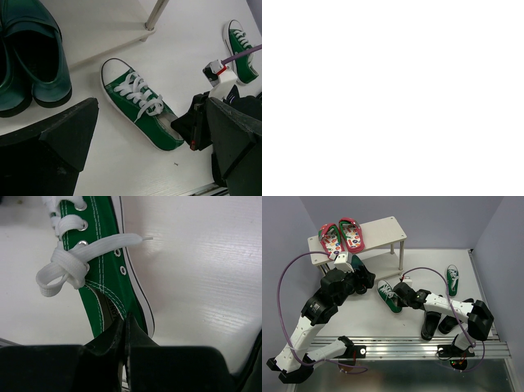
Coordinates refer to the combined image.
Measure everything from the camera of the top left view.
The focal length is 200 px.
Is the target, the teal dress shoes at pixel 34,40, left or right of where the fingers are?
left
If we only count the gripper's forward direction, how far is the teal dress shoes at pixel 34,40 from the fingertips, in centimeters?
20.0
